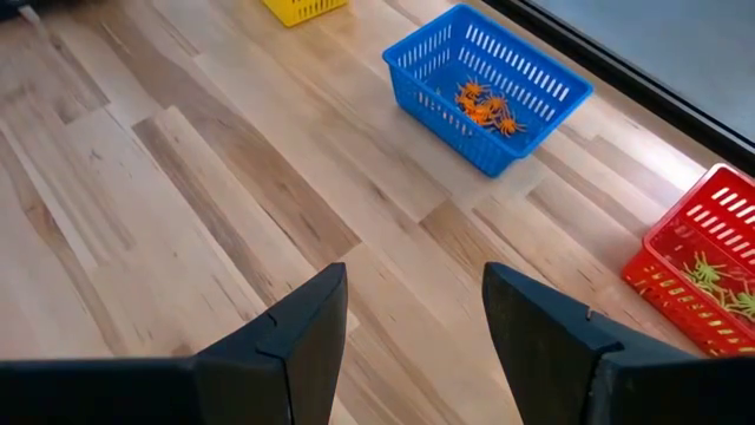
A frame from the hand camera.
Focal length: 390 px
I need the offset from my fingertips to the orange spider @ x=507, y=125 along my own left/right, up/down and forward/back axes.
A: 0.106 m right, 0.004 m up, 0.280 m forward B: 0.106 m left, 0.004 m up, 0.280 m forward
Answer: A
